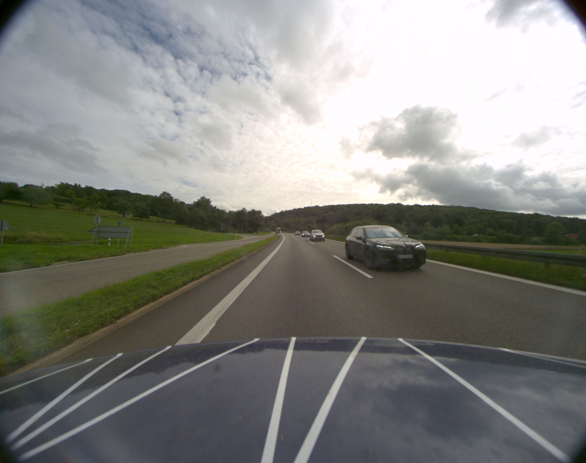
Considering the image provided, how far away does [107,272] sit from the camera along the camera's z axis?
29.6 feet

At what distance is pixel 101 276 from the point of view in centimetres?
823

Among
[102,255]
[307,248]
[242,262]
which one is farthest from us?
[307,248]

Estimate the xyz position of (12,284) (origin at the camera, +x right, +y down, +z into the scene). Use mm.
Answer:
(-9566, 1798, 7128)

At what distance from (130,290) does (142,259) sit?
9868mm

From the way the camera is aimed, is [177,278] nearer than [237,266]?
Yes

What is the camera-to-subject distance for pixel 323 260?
11348 millimetres

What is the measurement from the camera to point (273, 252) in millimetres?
16789

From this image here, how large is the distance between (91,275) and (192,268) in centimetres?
450

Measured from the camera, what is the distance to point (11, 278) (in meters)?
7.98

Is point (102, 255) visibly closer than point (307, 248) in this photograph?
Yes

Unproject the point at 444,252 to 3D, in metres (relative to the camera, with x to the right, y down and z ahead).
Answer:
(7.11, 0.99, 9.68)

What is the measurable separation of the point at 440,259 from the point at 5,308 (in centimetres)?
1415

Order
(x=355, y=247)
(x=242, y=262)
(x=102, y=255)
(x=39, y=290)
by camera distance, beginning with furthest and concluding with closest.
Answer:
1. (x=102, y=255)
2. (x=242, y=262)
3. (x=355, y=247)
4. (x=39, y=290)

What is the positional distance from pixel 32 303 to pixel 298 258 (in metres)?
10.0

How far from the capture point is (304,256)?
44.4 ft

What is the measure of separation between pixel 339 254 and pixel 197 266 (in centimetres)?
854

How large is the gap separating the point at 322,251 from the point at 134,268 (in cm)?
1149

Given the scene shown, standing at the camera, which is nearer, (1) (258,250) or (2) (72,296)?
(2) (72,296)

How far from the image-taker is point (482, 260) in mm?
7289

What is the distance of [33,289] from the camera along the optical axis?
6407 millimetres

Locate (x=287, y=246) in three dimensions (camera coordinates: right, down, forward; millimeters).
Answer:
(-554, 1605, 22818)

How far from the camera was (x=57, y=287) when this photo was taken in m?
6.65
